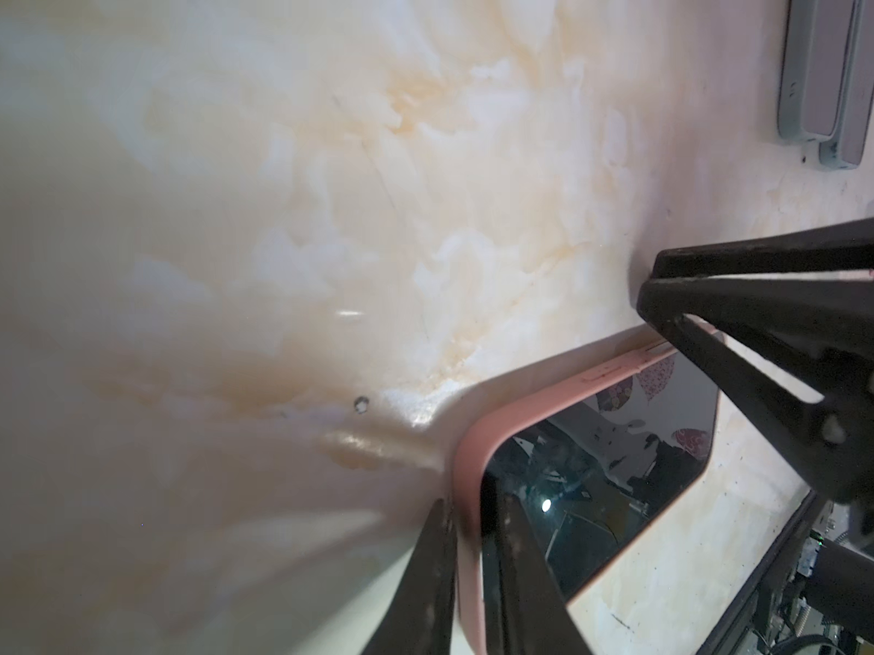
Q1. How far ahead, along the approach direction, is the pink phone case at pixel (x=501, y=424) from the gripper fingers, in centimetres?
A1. 1.5 cm

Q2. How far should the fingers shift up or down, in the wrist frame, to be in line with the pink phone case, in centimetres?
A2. 1.8 cm up

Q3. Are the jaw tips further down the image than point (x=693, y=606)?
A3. no

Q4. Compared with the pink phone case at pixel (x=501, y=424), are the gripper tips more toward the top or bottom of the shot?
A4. bottom

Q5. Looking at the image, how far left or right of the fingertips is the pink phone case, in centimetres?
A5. 0.9 cm to the right

